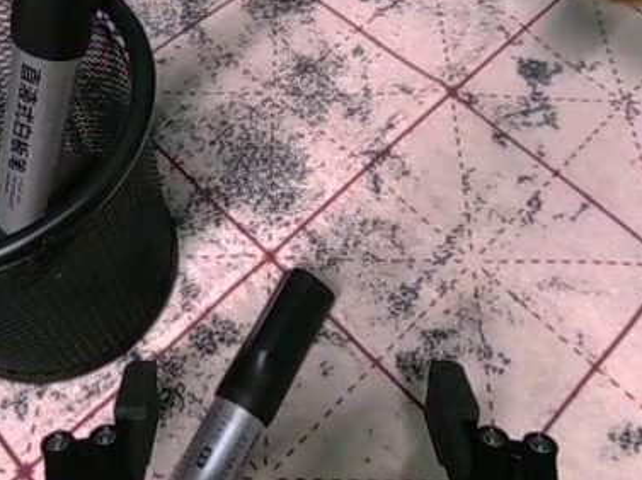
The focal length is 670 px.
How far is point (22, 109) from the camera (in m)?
0.17
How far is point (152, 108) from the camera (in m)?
0.15
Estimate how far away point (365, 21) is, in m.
0.29
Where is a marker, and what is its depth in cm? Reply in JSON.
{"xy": [252, 390], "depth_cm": 19.3}
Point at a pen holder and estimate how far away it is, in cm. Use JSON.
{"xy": [11, 297], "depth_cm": 15.2}
